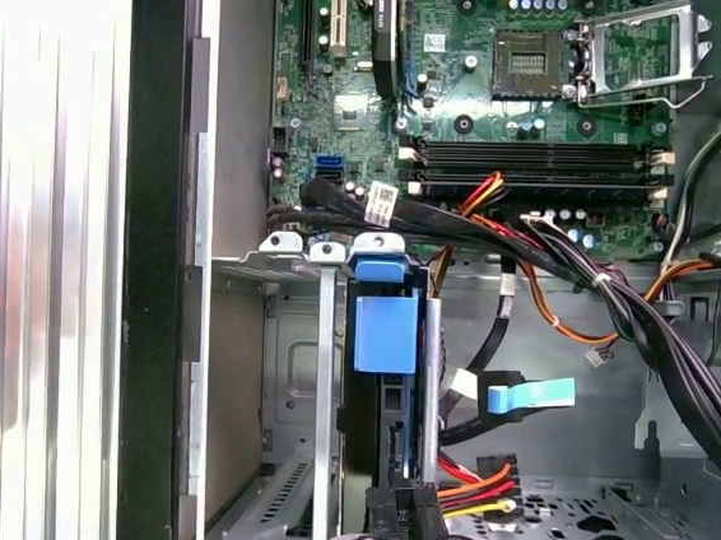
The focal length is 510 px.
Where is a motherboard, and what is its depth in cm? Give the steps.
Location: (421, 96)
Opposite edges: (273, 125), (670, 129)
Span in the image = sqrt((670 - 273)^2 + (129 - 125)^2) = 397 px
Physical span: about 24.3 cm
Depth = focal length * physical span / span in the image = 510 * 24.3 / 397 = 31.2 cm
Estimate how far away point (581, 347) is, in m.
0.324
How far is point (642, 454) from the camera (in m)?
0.321
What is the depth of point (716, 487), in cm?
25.7
